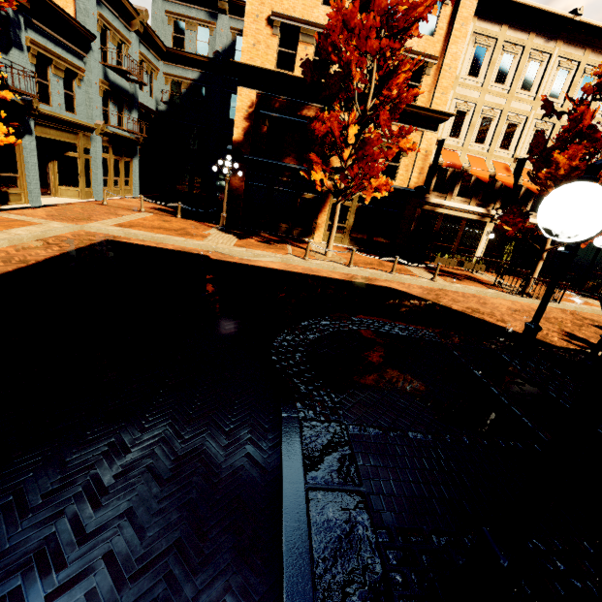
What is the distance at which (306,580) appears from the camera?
2437 millimetres

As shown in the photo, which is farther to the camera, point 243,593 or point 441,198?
point 441,198

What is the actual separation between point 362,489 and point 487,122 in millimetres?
21348

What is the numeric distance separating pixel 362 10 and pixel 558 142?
9399 millimetres

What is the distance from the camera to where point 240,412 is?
4.26 m

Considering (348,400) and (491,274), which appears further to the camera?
(491,274)

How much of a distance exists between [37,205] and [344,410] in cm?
1646

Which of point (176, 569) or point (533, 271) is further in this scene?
point (533, 271)

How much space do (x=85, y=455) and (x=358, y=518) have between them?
286 centimetres

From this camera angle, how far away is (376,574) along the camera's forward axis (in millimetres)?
2571

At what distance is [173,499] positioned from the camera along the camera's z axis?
300cm

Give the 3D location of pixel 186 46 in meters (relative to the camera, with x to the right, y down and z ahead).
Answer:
(-8.96, -20.00, 24.37)

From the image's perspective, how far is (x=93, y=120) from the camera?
16967 millimetres

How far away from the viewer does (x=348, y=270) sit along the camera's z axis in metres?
13.2

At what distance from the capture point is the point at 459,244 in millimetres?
20081

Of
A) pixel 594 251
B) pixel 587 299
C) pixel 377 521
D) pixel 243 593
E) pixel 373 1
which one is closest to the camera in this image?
pixel 243 593

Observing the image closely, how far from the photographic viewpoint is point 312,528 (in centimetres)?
283

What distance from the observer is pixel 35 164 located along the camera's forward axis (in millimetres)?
13342

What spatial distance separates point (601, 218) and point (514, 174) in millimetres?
21625

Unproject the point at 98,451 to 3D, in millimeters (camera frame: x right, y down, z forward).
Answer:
(-2163, 1605, 3335)

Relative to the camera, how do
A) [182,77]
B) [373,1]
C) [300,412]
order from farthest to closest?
[182,77] > [373,1] > [300,412]

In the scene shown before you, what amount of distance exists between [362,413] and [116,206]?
19470mm

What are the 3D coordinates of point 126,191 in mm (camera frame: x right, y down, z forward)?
(-12409, -7800, 22168)
